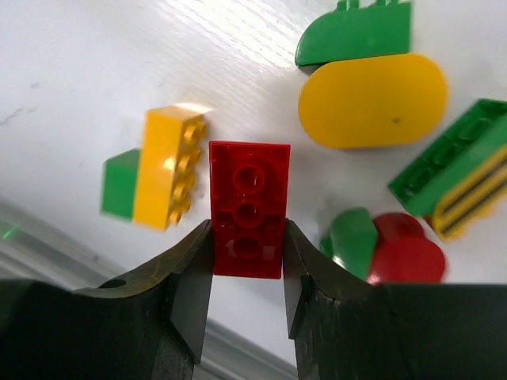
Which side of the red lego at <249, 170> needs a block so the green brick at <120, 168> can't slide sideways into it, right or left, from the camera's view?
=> left
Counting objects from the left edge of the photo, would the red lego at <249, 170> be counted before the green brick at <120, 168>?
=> no
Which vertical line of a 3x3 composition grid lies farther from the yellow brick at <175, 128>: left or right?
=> right
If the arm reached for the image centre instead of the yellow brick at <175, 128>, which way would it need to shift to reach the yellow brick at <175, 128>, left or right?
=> left
